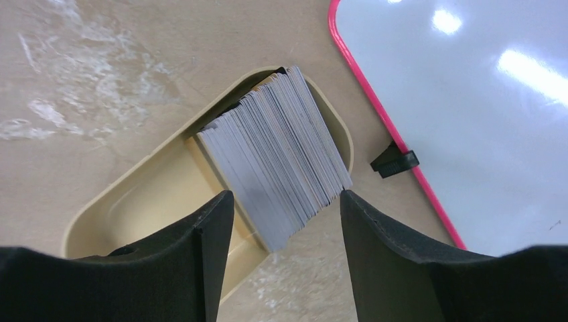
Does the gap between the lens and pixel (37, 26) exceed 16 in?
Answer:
no
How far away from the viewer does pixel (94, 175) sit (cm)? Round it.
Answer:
roughly 20 cm
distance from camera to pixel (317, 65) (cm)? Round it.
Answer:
roughly 23 cm
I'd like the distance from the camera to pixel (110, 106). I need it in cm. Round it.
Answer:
roughly 20 cm
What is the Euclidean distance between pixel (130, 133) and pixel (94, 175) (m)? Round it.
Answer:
roughly 0.04 m
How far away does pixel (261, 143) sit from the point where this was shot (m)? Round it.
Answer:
roughly 0.16 m
